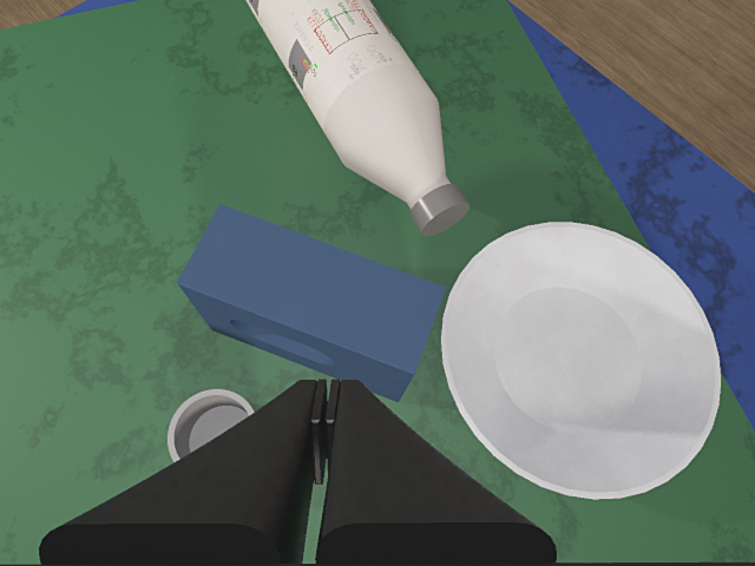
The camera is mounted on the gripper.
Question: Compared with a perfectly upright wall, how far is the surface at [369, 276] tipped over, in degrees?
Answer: About 90°

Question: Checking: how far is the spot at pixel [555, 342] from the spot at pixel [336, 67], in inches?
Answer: About 8 inches

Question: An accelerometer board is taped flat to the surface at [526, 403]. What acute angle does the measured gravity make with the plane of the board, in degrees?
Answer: About 90°

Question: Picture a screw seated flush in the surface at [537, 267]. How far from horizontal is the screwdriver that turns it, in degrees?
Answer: About 58°

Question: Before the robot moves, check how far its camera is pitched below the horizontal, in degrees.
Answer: About 69°

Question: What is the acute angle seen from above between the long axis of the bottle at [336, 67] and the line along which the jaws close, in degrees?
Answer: About 62°

